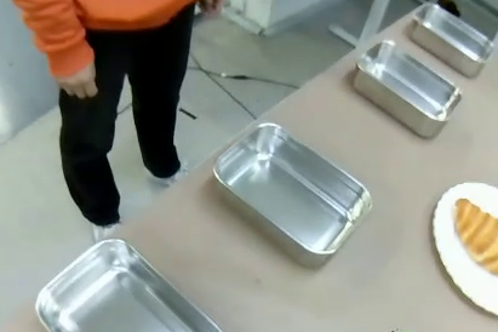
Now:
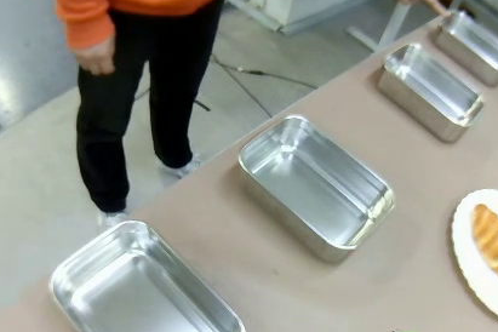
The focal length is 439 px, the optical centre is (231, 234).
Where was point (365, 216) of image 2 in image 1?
[344, 218]
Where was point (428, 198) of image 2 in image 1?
[408, 195]
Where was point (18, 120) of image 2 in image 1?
[8, 140]
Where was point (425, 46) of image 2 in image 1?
[400, 42]
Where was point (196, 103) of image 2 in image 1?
[182, 112]
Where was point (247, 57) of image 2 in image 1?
[231, 62]
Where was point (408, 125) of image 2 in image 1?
[386, 124]
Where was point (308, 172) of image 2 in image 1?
[286, 178]
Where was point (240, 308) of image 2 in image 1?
[223, 319]
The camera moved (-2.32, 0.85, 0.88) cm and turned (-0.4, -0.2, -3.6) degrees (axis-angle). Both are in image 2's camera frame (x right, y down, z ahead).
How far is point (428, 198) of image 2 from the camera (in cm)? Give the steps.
Same point in image 1: (408, 195)
Lens distortion: too large to triangulate
Depth ~ 60.2 cm
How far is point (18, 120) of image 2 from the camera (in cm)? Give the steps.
Same point in image 1: (8, 140)
Lens distortion: too large to triangulate
Depth ~ 170.1 cm
